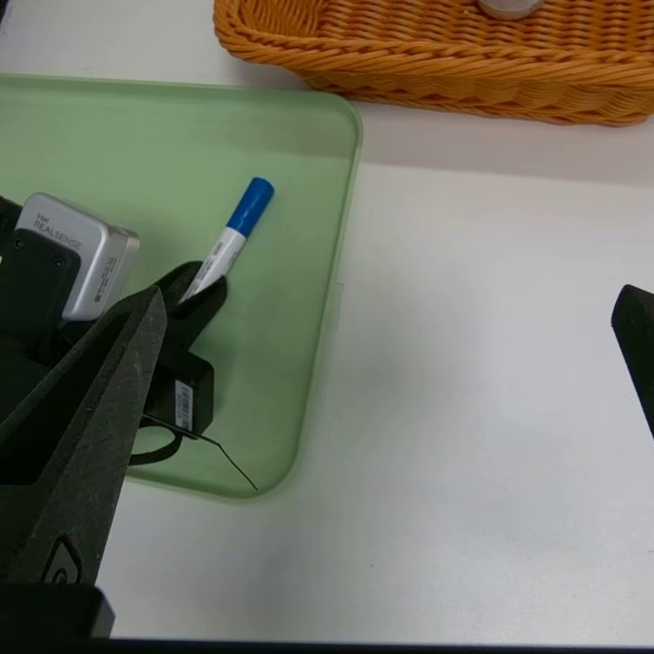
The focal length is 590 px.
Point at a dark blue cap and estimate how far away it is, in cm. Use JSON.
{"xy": [261, 192], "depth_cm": 37.6}
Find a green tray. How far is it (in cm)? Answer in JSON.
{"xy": [147, 151], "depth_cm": 41.7}
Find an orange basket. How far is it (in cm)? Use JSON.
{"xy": [599, 60], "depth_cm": 29.1}
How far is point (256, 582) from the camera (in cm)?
32.7
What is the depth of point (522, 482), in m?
0.321
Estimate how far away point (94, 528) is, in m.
0.085
